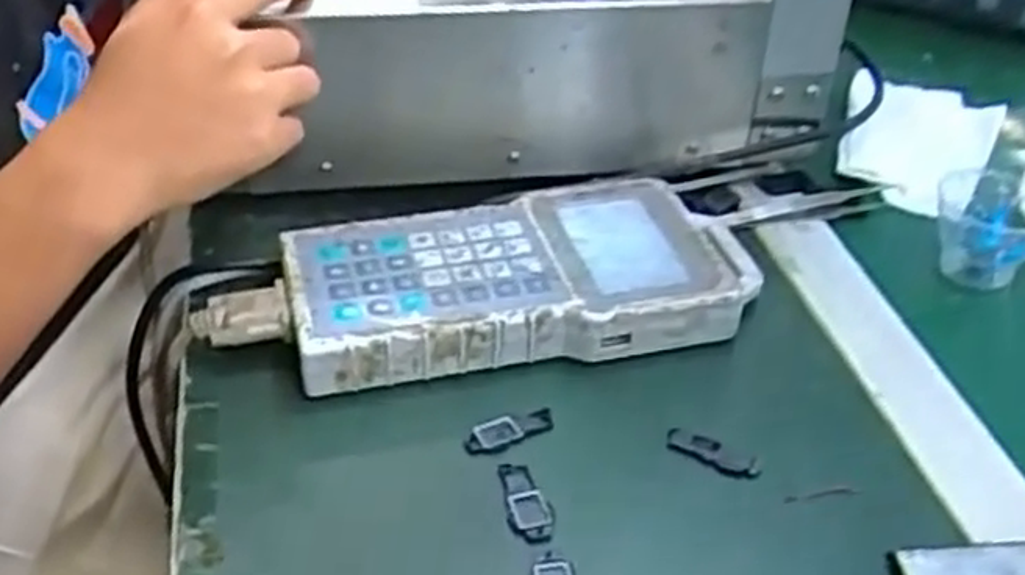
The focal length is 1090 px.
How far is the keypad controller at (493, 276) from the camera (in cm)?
53.0
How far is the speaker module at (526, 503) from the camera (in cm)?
43.5
